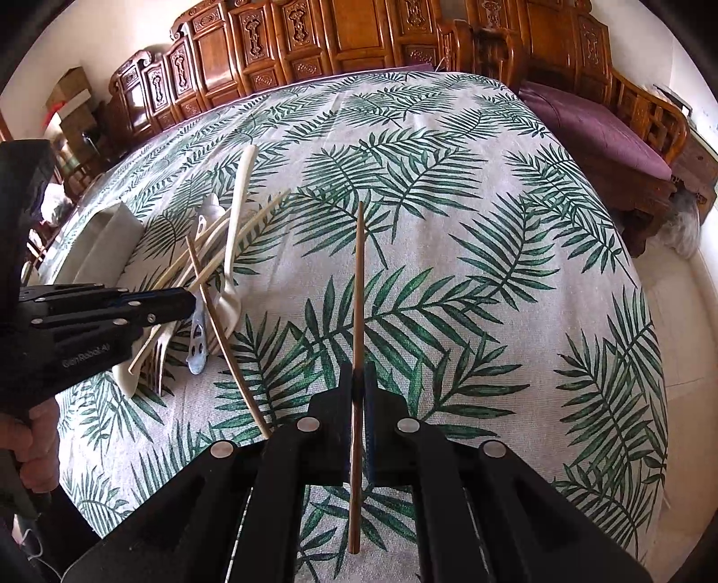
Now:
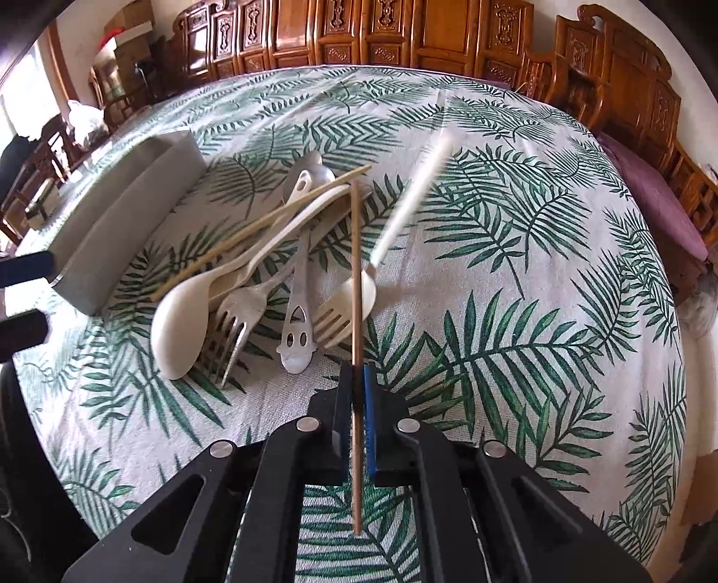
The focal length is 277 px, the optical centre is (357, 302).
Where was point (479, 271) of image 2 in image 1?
[341, 255]
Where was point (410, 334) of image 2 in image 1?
[277, 326]
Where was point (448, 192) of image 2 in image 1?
[321, 192]
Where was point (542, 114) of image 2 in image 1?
[447, 83]
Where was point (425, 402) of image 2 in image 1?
[291, 380]
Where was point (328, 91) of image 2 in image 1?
[238, 128]
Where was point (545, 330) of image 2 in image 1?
[414, 292]
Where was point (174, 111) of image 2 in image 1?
[121, 177]
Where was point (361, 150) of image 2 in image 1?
[254, 178]
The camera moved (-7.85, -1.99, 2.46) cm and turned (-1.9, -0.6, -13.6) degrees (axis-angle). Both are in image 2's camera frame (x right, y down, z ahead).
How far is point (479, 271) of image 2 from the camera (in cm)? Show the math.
In image 1: (341, 255)
Lens distortion: too large to triangulate
Depth ≈ 16.3 cm
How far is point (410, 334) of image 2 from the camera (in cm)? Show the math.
In image 1: (277, 326)
Lens distortion: small
Without the rotation = (277, 326) rotated by (1.9, 0.6, 13.6) degrees = (278, 298)
Parallax in x = 278 − 410 = -132 px
Pixels from centre = 278 − 357 = -79 px
Depth = (focal length × move right − pixels from centre × move ahead) ÷ parallax = (277 × (-7.85) − (-79) × 2.46) ÷ (-132) = (-2174.45 − (-194.34)) ÷ (-132) = -1980.11 ÷ (-132) = 15.0 cm
